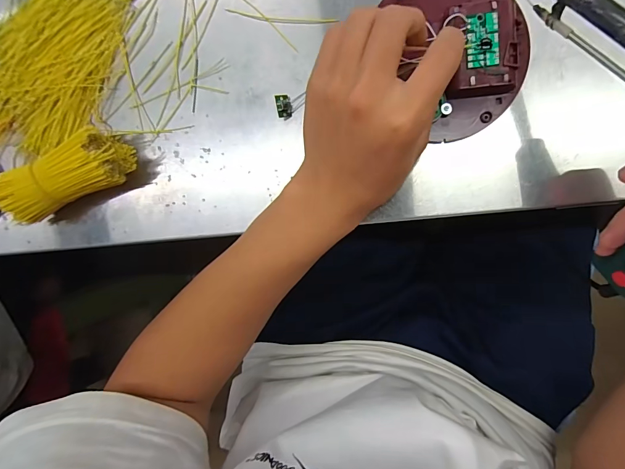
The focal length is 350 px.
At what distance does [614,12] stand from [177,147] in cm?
30.8

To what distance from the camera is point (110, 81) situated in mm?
321

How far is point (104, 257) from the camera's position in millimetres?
1050

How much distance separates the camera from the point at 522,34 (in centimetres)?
24.0

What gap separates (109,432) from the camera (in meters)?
0.236

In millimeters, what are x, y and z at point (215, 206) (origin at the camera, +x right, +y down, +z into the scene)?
(-82, -24, 310)

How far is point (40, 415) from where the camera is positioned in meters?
0.245

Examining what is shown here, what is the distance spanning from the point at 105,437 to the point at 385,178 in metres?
0.239

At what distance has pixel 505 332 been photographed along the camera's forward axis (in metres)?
0.363

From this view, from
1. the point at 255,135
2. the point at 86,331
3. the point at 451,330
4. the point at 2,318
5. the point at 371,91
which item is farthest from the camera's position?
the point at 86,331

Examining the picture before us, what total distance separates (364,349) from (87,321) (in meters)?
0.946

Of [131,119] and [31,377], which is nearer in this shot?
[131,119]

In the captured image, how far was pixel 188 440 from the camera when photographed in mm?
262

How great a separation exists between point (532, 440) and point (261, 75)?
445mm

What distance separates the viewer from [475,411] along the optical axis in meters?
0.332

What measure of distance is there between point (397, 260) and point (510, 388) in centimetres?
17.9

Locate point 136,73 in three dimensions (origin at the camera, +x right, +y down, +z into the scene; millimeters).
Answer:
(-150, -139, 318)

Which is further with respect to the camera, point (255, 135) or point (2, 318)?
point (2, 318)

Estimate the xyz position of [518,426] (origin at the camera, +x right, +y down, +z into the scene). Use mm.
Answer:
(217, 201, 349)

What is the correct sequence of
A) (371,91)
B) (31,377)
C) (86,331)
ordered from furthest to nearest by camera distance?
1. (86,331)
2. (31,377)
3. (371,91)

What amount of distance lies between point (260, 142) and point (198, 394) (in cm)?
21.8

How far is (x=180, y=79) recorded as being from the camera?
30.8 centimetres

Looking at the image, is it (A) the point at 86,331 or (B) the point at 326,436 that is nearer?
(B) the point at 326,436
